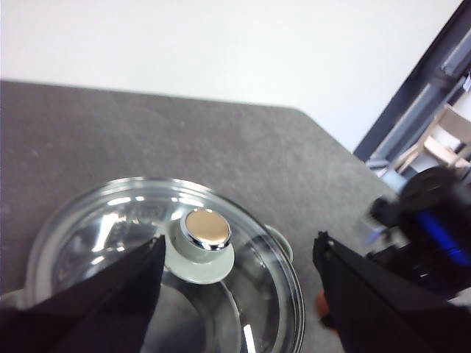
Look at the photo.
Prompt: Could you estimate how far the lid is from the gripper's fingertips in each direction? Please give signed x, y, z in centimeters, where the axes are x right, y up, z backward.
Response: (-11.8, -2.8, -22.7)

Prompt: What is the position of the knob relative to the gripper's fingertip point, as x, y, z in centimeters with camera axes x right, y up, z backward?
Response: (-2.8, -1.7, -14.2)

